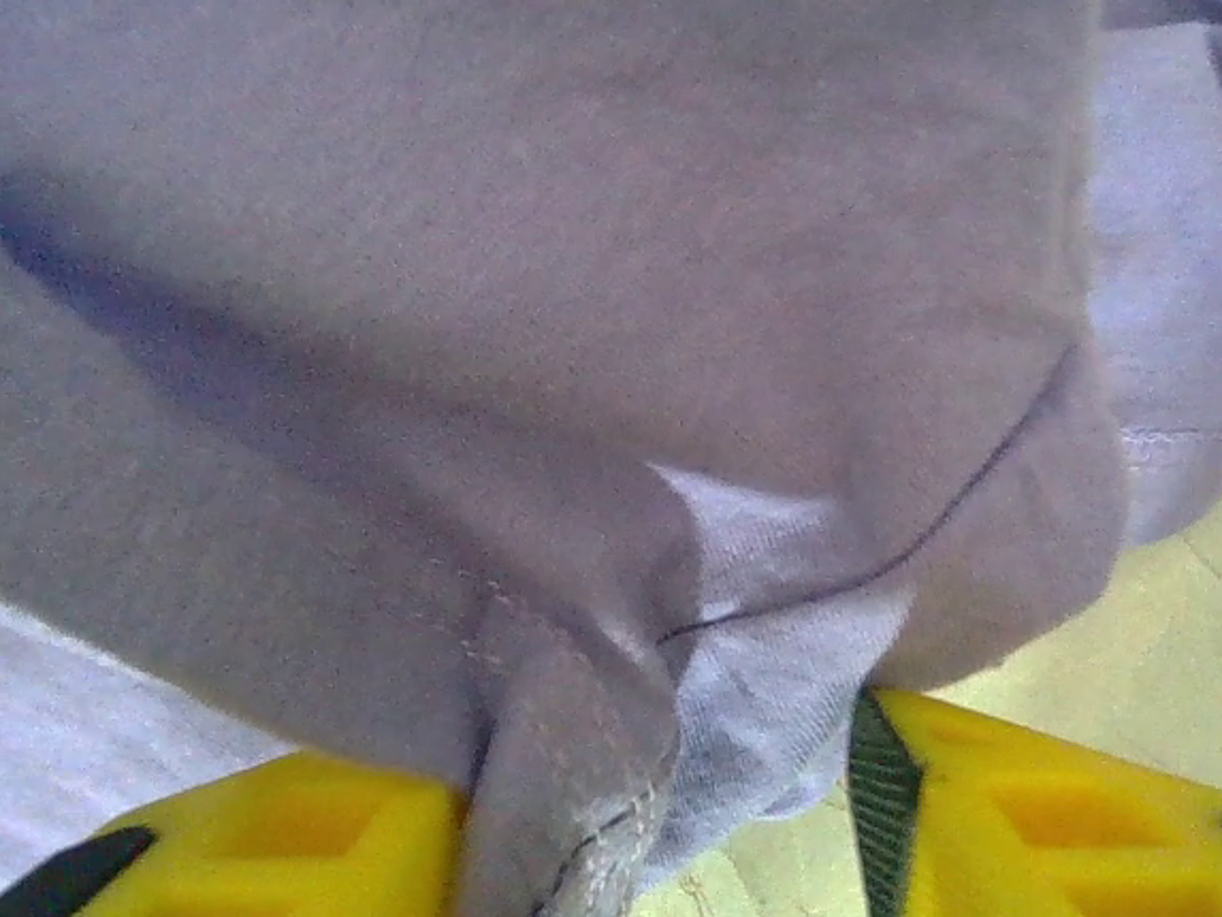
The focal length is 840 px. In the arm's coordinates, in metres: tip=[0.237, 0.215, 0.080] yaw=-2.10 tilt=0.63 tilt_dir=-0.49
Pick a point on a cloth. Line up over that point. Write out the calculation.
Cloth: at (553, 359)
Going straight down, the gripper lands at: (681, 736)
Error right in the picture ≈ -0.013 m
Error up in the picture ≈ 0.042 m
Picture right, in the arm's axes = (cos(yaw), sin(yaw)) = (cos(-2.10), sin(-2.10)) = (-0.505, -0.863)
Picture up, in the arm's axes = (-sin(yaw), cos(yaw)) = (0.863, -0.505)
Move = error right × picture right + error up × picture up = -0.013 × (-0.505, -0.863) + 0.042 × (0.863, -0.505) = (0.043, -0.010) m
New position = tip + move = (0.237, 0.215) + (0.043, -0.010) = (0.280, 0.205) m
Length of the move = √(0.043² + (-0.010)²) = 0.044 m
Lined up before moving (within 0.02 m)? 0.044 ≥ 0.02, so no
